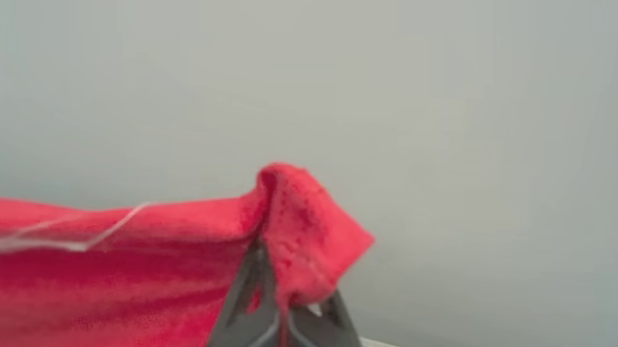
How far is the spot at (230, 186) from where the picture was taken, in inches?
26.0 in
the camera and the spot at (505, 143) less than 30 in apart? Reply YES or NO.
YES
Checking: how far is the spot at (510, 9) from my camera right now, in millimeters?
465 mm
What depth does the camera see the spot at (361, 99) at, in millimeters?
547 mm
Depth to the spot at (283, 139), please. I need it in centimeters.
60.1 cm
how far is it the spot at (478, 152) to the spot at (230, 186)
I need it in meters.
0.306 m
